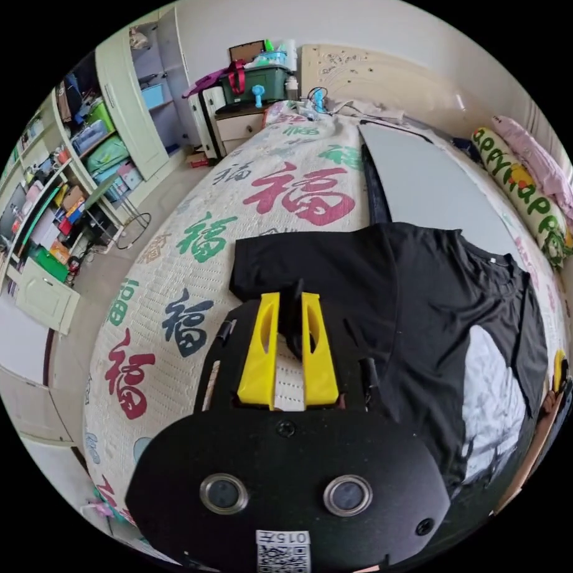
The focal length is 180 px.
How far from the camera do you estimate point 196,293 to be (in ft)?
0.80

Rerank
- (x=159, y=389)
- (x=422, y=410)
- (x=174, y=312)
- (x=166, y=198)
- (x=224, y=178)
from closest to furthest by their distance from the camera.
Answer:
(x=422, y=410)
(x=159, y=389)
(x=174, y=312)
(x=224, y=178)
(x=166, y=198)

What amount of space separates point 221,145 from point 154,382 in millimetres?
1922

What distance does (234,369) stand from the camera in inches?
2.73

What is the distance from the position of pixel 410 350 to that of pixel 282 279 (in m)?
0.19

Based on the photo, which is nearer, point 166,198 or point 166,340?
point 166,340

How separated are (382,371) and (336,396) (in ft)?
0.47

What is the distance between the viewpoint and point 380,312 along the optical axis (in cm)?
19.6

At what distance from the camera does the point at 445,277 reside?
19.6 centimetres

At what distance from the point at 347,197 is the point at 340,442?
37.8cm

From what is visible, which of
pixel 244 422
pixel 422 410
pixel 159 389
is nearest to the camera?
pixel 244 422

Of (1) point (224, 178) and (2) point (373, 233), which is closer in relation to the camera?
(2) point (373, 233)

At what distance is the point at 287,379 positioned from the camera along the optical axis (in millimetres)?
176

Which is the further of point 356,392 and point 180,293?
point 180,293

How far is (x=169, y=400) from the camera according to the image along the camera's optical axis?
17.1 centimetres

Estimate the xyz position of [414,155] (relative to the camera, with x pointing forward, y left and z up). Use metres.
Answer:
(0.434, -0.473, 0.495)

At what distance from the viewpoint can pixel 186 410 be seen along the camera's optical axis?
0.17 meters

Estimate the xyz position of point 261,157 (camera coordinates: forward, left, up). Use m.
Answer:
(0.454, 0.078, 0.399)

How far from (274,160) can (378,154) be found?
0.33 metres

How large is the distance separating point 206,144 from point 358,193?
1812mm

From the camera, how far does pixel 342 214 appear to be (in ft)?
0.97

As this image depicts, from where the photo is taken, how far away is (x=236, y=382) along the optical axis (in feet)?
0.21

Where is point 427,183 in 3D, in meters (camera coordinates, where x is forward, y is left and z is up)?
(0.330, -0.379, 0.283)
